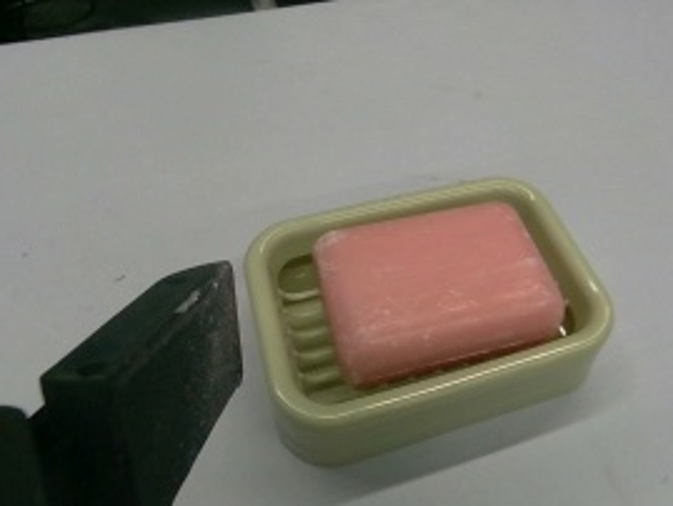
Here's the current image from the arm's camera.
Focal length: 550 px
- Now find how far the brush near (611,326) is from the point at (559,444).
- not found
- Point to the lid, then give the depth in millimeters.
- lid not visible
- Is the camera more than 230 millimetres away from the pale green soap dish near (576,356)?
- nope
